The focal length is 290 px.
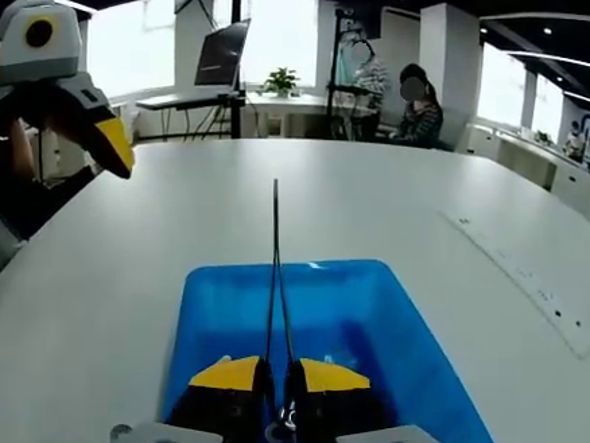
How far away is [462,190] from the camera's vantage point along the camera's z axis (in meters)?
0.494

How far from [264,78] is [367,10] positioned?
9.149 feet

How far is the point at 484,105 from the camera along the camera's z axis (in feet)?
13.028

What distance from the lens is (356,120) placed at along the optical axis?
2232 mm

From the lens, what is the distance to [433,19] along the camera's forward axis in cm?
313.2

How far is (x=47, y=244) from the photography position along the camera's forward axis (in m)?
0.243

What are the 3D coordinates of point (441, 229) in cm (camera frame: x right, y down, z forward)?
(19.1, 0.9, 33.8)

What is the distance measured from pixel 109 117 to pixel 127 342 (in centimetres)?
15.5

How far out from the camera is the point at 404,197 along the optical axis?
42.5 centimetres

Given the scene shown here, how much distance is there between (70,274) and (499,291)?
0.421 m

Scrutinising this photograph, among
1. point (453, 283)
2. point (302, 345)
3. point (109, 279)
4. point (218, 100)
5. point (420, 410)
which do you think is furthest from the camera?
point (218, 100)

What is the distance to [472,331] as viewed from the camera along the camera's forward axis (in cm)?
18.3

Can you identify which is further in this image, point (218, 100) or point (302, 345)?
point (218, 100)

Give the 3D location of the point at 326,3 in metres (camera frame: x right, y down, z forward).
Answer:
(0.545, -3.457, 3.520)

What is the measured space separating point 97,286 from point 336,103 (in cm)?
215.3

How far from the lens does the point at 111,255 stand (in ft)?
0.791

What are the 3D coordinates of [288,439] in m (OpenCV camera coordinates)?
(-0.002, 0.109, 0.112)

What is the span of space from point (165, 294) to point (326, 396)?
0.172 metres

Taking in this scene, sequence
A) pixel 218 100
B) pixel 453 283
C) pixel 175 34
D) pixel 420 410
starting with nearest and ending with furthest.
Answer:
pixel 420 410 → pixel 453 283 → pixel 218 100 → pixel 175 34

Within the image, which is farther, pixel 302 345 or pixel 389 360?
pixel 302 345

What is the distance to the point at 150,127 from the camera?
13.224 ft

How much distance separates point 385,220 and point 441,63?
4.187 m

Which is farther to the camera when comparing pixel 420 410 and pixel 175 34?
pixel 175 34
